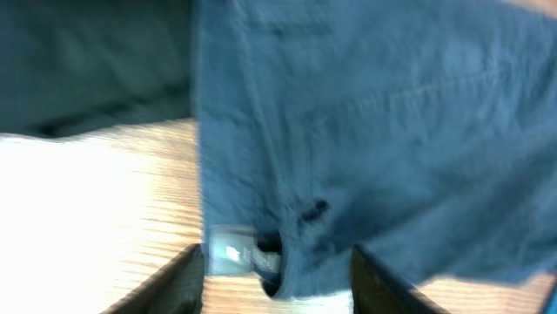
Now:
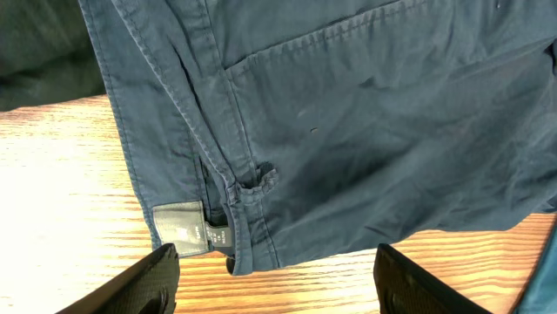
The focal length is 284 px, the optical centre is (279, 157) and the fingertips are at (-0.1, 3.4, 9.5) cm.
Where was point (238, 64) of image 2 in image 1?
[317, 115]
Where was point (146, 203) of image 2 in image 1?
[207, 221]
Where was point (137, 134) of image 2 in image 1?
[215, 162]
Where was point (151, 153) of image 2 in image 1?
[222, 178]
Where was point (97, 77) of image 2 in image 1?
[184, 106]
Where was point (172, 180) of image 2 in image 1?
[234, 205]
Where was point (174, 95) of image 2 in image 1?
[269, 132]
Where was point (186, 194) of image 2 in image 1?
[243, 218]
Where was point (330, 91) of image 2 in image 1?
[383, 144]
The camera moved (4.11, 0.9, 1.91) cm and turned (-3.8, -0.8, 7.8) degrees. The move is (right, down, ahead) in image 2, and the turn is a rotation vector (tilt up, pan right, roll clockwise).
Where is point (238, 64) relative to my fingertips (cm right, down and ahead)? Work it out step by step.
Same point in image 1: (317, 115)
Lens distortion: small
With the camera's turn undone = (317, 115) rotated by (3.8, 0.8, -7.8) degrees = (314, 90)
Parallax in x = 314 - 238 = 76 px
Pixels from centre = 314 - 279 = 35 px
Depth = (focal length * move right - pixels from centre * move ahead) / parallax = (284 * 4.11 - 35 * 1.91) / 76 = (1167.24 - 66.85) / 76 = 1100.39 / 76 = 14.5 cm
Right of the camera = (x - centre x) * depth / focal length = (238 - 279) * 14.5 / 284 = -2.1 cm
Down from the camera = (y - centre y) * depth / focal length = (64 - 157) * 14.5 / 284 = -4.7 cm
Offset = (right, down, depth) - fingertips = (-2.1, -4.7, 14.5) - (-0.1, 3.4, 9.5) = (-2.0, -8.1, 5.0) cm
Would the fingertips close on that exact spot? no
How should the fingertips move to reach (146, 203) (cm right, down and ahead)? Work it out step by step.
Same point in image 1: (207, 221)
Lens distortion: small
With the camera's turn undone = (207, 221) rotated by (3.8, 0.8, -7.8) degrees = (220, 210)
Parallax in x = 220 - 146 = 74 px
Pixels from centre = 220 - 279 = -59 px
Depth = (focal length * move right - pixels from centre * move ahead) / parallax = (284 * 4.11 - (-59) * 1.91) / 74 = (1167.24 - (-112.69)) / 74 = 1279.93 / 74 = 17.3 cm
Right of the camera = (x - centre x) * depth / focal length = (146 - 279) * 17.3 / 284 = -8.1 cm
Down from the camera = (y - centre y) * depth / focal length = (203 - 157) * 17.3 / 284 = 2.8 cm
Offset = (right, down, depth) - fingertips = (-8.1, 2.8, 17.3) - (-0.1, 3.4, 9.5) = (-8.0, -0.6, 7.8) cm
Would the fingertips close on that exact spot? no
